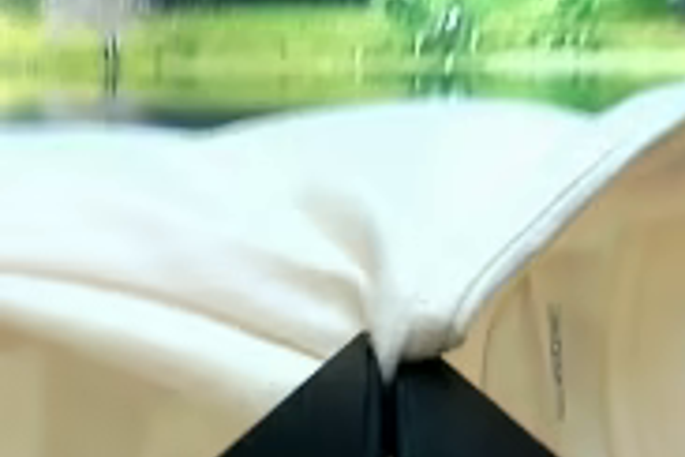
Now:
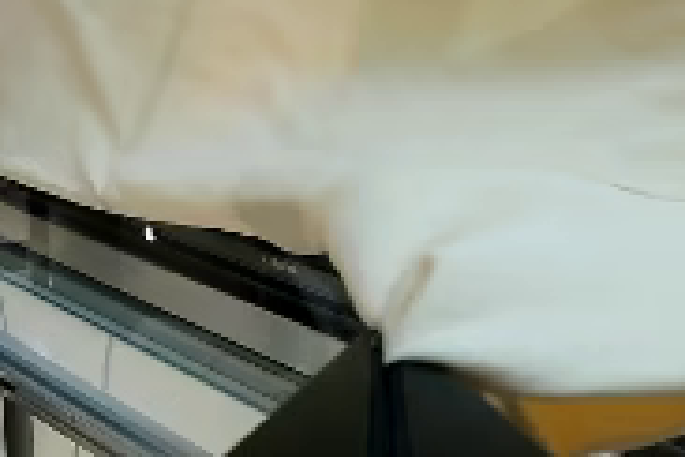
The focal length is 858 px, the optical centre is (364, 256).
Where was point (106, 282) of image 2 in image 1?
out of view
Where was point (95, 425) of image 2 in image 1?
out of view
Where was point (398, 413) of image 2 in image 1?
on the gripper
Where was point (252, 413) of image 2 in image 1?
out of view
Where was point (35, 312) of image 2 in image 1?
out of view
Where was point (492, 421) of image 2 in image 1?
on the gripper
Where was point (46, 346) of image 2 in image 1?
out of view
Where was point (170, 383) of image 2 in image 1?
out of view
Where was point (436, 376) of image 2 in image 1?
on the gripper
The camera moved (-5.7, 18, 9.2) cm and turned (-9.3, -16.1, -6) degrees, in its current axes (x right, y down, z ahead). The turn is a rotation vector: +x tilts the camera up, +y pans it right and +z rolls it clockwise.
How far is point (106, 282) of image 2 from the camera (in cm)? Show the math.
Match in image 1: out of view, so can't triangulate
Estimated depth ~ 52.4 cm
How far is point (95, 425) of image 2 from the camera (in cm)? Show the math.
Match in image 1: out of view, so can't triangulate
Estimated depth ~ 53.2 cm
